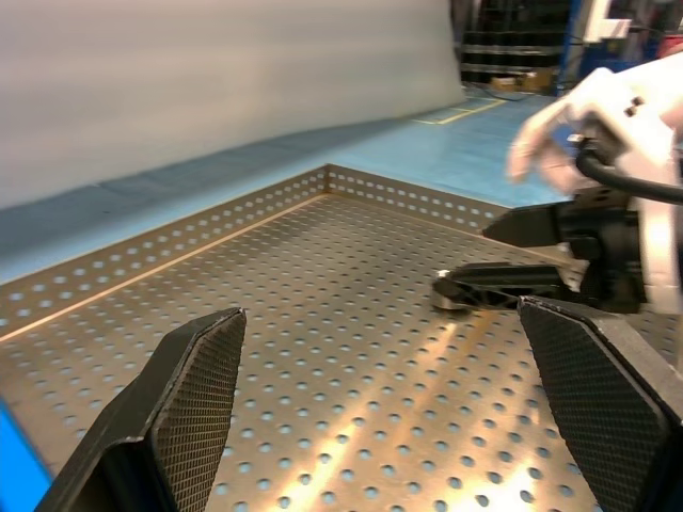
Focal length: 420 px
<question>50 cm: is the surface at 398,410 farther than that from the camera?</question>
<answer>no</answer>
